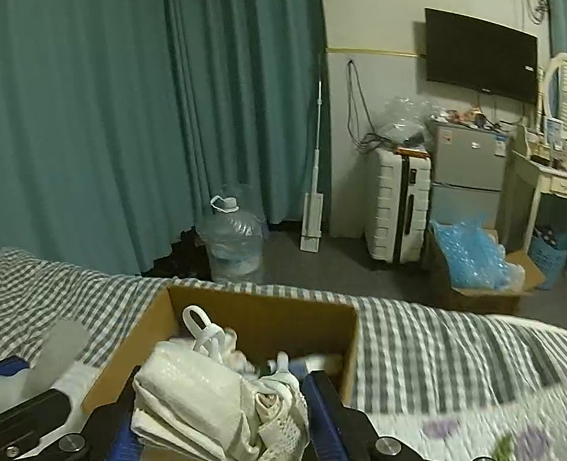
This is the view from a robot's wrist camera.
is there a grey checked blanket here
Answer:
yes
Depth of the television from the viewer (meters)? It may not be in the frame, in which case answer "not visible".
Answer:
~1.60 m
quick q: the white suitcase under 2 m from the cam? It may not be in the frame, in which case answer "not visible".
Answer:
yes
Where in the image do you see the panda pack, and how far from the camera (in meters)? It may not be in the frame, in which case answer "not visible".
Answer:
not visible
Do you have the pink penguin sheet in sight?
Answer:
no
